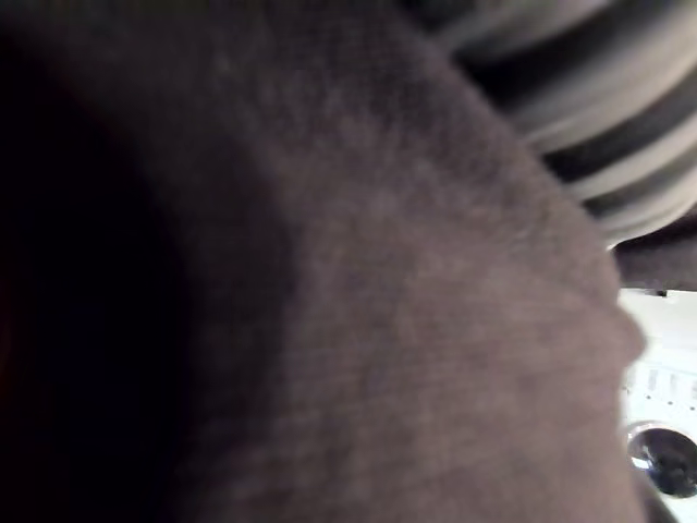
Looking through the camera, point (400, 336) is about 1.6 inches away.
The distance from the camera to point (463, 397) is 1.8 inches.
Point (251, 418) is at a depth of 1.2 inches.
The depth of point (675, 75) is 2.5 inches.
